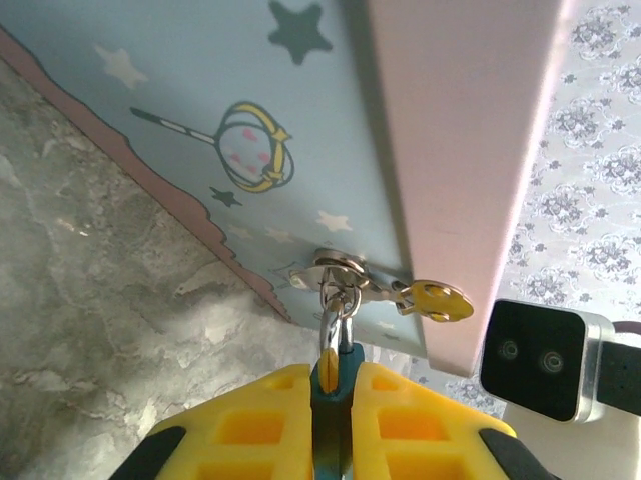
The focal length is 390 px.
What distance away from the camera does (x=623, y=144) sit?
0.51 metres

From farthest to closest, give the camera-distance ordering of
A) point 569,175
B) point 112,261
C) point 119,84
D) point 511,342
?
1. point 569,175
2. point 511,342
3. point 112,261
4. point 119,84

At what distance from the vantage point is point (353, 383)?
0.08 metres

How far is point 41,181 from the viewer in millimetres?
67

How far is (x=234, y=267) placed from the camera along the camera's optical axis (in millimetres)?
119

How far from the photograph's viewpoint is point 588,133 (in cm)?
52.2

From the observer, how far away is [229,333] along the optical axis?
12.7 centimetres

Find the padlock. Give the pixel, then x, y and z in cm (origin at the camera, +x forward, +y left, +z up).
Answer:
[331, 425], at (7.6, -0.1, -3.6)

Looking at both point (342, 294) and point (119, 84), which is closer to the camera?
point (119, 84)

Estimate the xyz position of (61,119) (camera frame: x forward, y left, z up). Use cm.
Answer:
(6.8, 4.6, 2.1)

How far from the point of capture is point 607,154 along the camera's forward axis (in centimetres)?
51.5

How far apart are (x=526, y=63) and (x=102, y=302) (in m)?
0.09

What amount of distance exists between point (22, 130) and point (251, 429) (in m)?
0.06

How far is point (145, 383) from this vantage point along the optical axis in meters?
0.10

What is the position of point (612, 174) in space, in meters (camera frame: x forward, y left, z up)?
(0.514, -0.380, 0.088)

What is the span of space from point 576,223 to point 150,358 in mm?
585

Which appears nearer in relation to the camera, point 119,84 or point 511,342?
point 119,84

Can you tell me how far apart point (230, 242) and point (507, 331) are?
130mm
